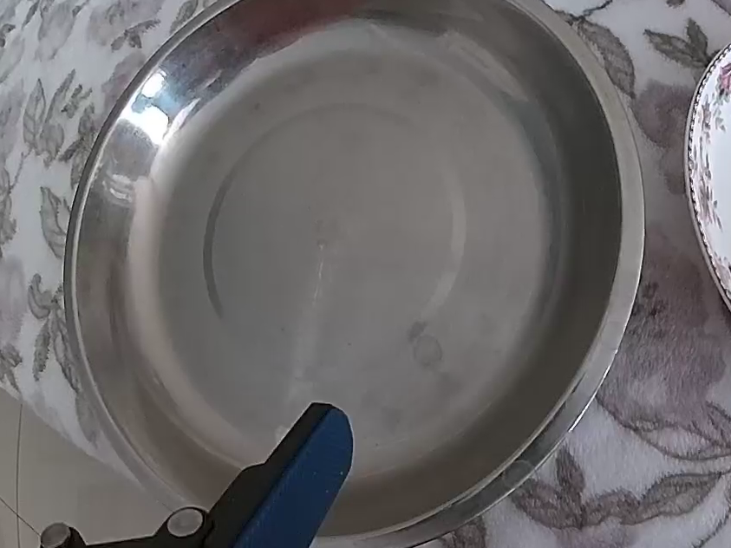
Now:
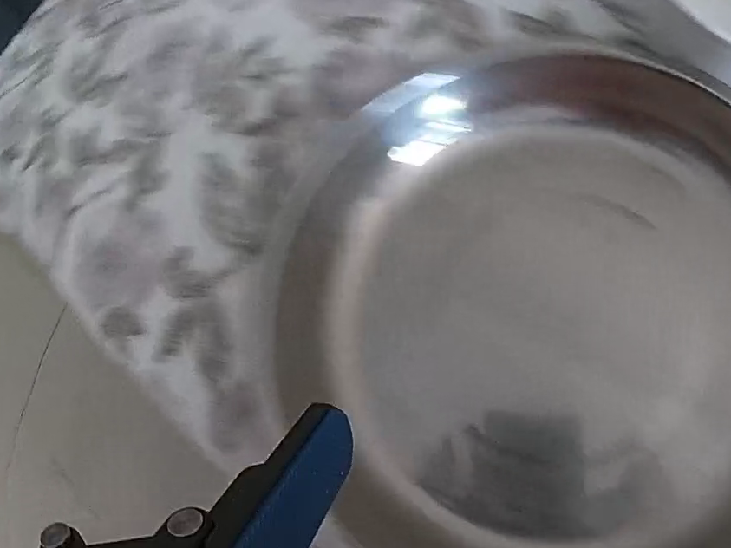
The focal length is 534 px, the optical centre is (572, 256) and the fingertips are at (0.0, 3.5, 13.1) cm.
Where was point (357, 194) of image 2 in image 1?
[130, 177]
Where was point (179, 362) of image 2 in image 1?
[48, 375]
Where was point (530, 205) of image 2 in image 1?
[273, 131]
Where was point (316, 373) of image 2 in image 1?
[131, 345]
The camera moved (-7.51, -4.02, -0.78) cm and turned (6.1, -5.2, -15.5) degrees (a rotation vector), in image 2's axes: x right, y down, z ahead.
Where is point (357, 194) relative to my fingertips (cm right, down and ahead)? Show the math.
Same point in image 1: (130, 177)
Lens distortion: too large to triangulate
Depth ≈ 21.5 cm
Right of the camera ≈ -9.2 cm
Down from the camera ≈ -2.7 cm
Offset = (right, down, depth) − fingertips = (-9.2, -2.7, 21.5) − (0.0, 3.5, 13.1) = (-9.2, -6.2, 8.4) cm
Would the fingertips close on that exact spot? no
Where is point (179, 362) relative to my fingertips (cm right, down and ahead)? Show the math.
Same point in image 1: (48, 375)
Lens distortion: too large to triangulate
Depth ≈ 18.7 cm
Right of the camera ≈ -17.6 cm
Down from the camera ≈ 4.7 cm
Offset = (right, down, depth) − fingertips = (-17.6, 4.7, 18.7) − (0.0, 3.5, 13.1) = (-17.6, 1.2, 5.6) cm
Would the fingertips close on that exact spot? no
